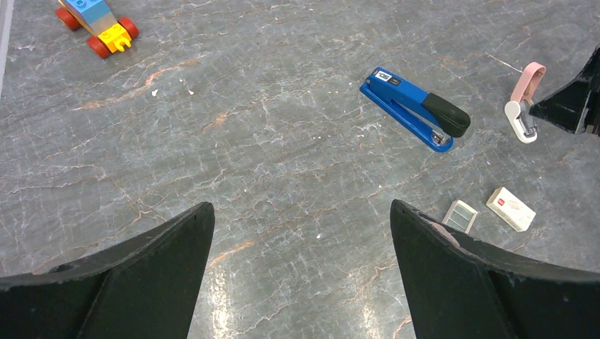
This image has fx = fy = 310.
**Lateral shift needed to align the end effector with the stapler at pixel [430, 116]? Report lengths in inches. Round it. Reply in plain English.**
The sideways correction needed to align the end effector with the stapler at pixel [430, 116] is 7 inches right.

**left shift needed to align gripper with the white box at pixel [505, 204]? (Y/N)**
N

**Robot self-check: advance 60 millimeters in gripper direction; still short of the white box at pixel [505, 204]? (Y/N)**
Y

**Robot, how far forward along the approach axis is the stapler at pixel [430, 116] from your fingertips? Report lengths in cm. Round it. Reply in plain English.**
In the pointing direction, the distance still to close between the jaws and the stapler at pixel [430, 116] is 22 centimeters.

